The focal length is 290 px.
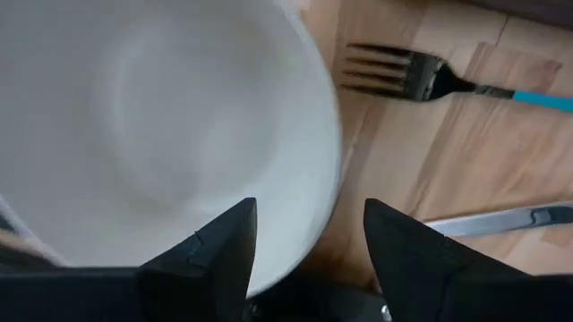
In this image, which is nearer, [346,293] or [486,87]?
[486,87]

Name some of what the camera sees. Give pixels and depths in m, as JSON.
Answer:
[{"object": "white bowl", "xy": [161, 134], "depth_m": 0.187}]

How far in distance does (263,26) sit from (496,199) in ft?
0.555

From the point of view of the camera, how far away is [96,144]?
0.177 metres

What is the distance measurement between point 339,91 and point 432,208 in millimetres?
94

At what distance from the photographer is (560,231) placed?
17.4cm

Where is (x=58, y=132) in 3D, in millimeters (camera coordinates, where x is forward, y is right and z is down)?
(153, -123, -16)

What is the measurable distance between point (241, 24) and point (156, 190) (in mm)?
124

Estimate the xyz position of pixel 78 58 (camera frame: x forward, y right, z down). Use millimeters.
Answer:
(154, -113, -56)

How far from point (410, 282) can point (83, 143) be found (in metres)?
0.182

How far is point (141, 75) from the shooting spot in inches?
6.86

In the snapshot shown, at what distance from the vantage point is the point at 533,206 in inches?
6.72

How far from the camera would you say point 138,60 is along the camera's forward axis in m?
0.172

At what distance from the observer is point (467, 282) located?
55mm

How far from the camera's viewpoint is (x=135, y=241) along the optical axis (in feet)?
0.550

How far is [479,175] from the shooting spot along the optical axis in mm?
169

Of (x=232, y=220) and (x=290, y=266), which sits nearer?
(x=232, y=220)
